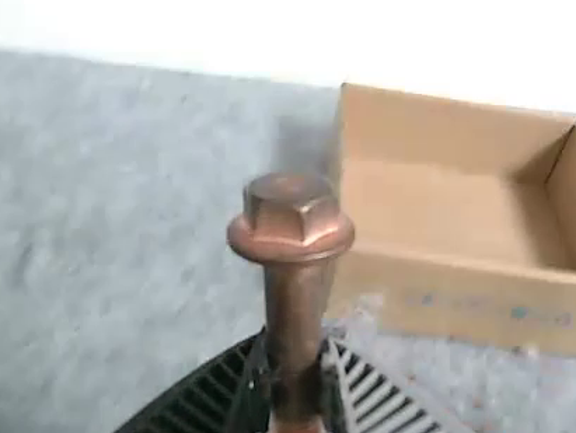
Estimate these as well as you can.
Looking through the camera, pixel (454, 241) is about 358 millimeters away.
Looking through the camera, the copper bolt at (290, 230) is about 107 millimeters away.
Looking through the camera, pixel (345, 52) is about 474 millimeters away.
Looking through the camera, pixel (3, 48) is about 463 millimeters away.
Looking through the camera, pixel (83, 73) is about 452 millimeters away.
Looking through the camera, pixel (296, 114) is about 445 millimeters away.
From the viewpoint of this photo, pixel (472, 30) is 464 millimeters away.
